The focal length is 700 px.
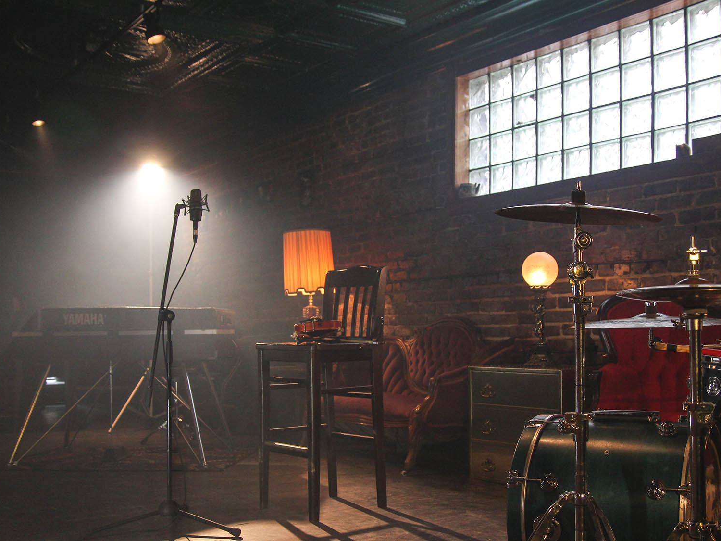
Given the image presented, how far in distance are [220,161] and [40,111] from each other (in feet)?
6.66

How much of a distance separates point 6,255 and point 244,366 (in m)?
5.09

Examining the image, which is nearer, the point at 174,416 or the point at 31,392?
the point at 174,416

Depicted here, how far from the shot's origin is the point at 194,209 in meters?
3.35

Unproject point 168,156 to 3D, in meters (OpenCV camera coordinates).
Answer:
(-2.61, -1.56, 9.78)

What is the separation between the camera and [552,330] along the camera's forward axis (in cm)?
472

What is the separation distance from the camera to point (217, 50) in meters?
6.49

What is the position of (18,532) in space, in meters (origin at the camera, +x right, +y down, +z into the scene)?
(-1.60, 1.23, 3.39)

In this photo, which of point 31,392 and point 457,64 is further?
point 31,392

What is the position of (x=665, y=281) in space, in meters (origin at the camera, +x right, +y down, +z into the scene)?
(1.82, 0.06, 4.11)

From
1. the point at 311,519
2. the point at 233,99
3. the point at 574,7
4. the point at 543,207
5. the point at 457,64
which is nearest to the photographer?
the point at 543,207

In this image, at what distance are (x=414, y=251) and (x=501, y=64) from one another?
64.4 inches

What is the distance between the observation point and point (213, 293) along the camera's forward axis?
8827 millimetres

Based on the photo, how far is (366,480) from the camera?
4438mm

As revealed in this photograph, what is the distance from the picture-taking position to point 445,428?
464 cm

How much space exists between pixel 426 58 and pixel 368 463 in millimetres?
3225

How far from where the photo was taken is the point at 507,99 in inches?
206

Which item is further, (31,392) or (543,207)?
(31,392)

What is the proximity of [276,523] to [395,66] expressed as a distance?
13.1 feet

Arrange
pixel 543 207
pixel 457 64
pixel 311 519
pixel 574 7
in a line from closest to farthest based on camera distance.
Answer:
pixel 543 207
pixel 311 519
pixel 574 7
pixel 457 64

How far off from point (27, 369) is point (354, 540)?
5.99 meters

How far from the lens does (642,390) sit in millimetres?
3856

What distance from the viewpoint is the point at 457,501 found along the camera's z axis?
382 cm
